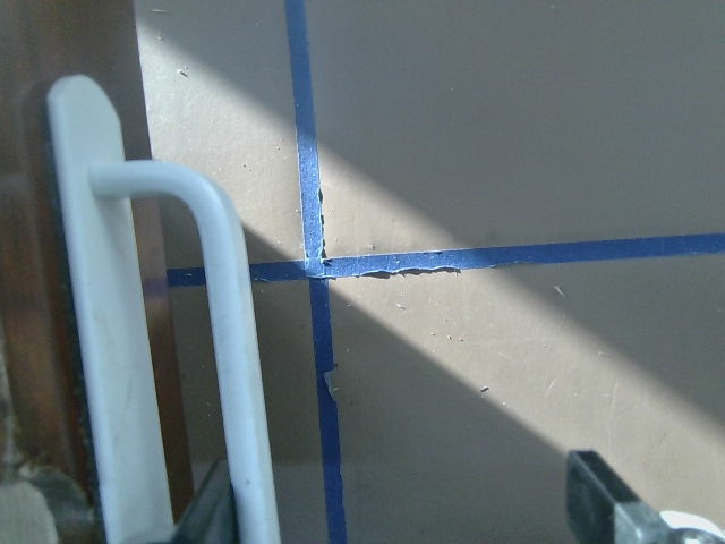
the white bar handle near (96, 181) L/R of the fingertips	left
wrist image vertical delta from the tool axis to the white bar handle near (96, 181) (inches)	up: 3.3
